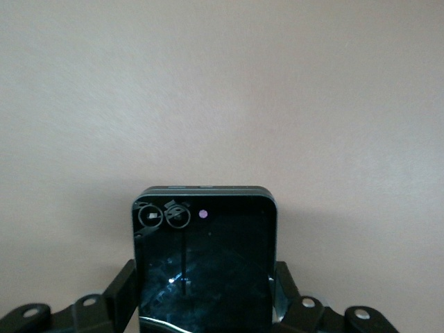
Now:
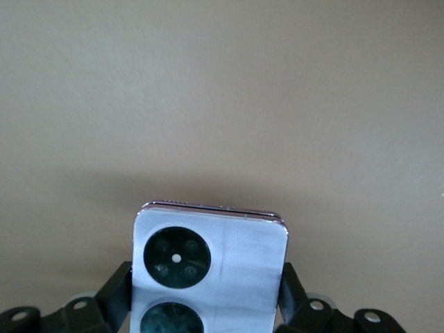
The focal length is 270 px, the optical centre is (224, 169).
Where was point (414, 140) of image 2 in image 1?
[413, 110]
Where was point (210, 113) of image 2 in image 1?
[172, 92]
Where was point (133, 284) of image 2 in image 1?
moved
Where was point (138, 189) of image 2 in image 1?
[93, 185]
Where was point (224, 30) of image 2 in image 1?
out of view
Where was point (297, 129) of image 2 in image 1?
[275, 104]
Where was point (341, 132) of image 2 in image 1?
[327, 105]
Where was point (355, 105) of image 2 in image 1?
[340, 74]
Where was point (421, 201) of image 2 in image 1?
[431, 181]
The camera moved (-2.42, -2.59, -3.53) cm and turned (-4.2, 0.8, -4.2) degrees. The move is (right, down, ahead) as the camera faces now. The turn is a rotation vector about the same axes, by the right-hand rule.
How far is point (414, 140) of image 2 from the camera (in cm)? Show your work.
Same point in image 1: (413, 110)
Lens distortion: small
Without the rotation = (413, 110) rotated by (4.2, -0.8, 4.2) degrees = (415, 104)
Parallax in y = 104 - 140 = -36 px
Pixels from centre = 104 - 169 = -65 px
Depth = (focal length * move down - pixels from centre * move ahead) / parallax = (270 * (-2.59) - (-65) * (-3.53)) / (-36) = (-699.3 - 229.45) / (-36) = -928.75 / (-36) = 25.8 cm
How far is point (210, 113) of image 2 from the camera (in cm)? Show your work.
Same point in image 1: (172, 92)
Lens distortion: small
Without the rotation = (172, 92) rotated by (4.2, -0.8, 4.2) degrees = (173, 66)
Parallax in y = 66 - 113 = -47 px
Pixels from centre = 66 - 169 = -103 px
Depth = (focal length * move down - pixels from centre * move ahead) / parallax = (270 * (-2.59) - (-103) * (-3.53)) / (-47) = (-699.3 - 363.59) / (-47) = -1062.89 / (-47) = 22.6 cm
